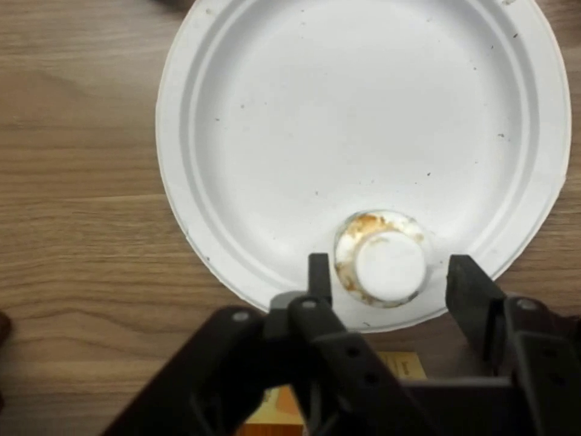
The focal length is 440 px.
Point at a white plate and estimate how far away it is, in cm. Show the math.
Pixel: (347, 106)
Edges: (158, 154), (567, 154)
Size in pixels = 567 - 158 = 409 px
Physical size: about 22.0 cm
Distance = focal length * physical size / size in pixels = 440 * 22.0 / 409 = 23.7 cm
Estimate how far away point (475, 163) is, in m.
0.25
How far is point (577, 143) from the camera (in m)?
0.25
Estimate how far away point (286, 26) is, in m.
0.25
